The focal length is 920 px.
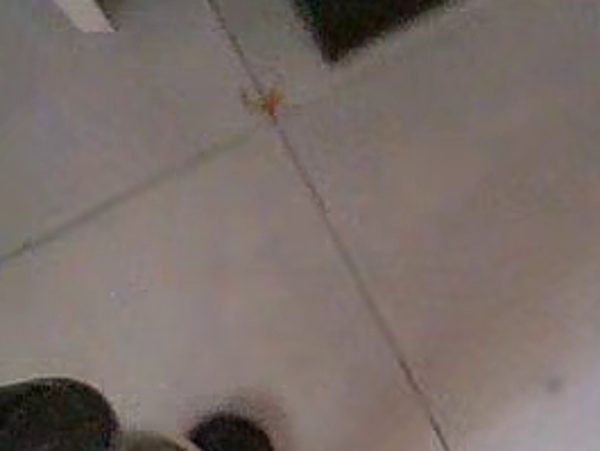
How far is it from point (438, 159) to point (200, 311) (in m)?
0.19

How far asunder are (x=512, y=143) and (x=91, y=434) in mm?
553

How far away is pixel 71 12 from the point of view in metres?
0.60

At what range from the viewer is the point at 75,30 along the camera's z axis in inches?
24.86

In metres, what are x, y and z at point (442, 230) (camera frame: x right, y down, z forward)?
(0.096, 0.004, 0.619)

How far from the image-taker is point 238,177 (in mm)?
623

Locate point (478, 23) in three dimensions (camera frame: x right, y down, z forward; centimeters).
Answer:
(12.0, -13.3, 62.9)

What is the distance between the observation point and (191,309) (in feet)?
2.03

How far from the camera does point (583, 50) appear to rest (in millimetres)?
628

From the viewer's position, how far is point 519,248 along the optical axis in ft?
2.03

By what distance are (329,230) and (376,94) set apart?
96 millimetres

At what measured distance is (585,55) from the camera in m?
0.63

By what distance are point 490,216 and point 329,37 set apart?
15.8cm

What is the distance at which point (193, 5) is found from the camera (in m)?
0.63

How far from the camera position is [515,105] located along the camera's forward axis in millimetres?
625

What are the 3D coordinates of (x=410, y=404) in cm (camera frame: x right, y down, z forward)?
(7.5, 12.1, 61.1)

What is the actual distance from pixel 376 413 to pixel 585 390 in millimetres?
142

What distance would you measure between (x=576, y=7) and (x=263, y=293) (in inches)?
11.18
